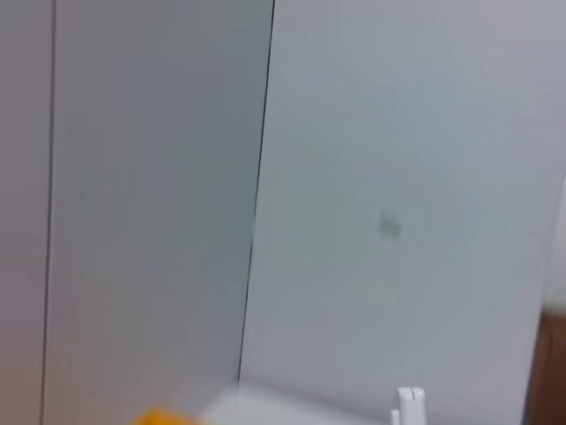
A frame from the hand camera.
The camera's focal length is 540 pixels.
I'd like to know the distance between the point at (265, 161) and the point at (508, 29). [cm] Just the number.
36
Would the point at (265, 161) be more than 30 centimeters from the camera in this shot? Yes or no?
Yes
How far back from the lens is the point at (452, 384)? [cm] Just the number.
77
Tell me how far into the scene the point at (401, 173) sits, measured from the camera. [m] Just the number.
0.73
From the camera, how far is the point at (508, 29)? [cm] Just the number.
65
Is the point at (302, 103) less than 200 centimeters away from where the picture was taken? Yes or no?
Yes
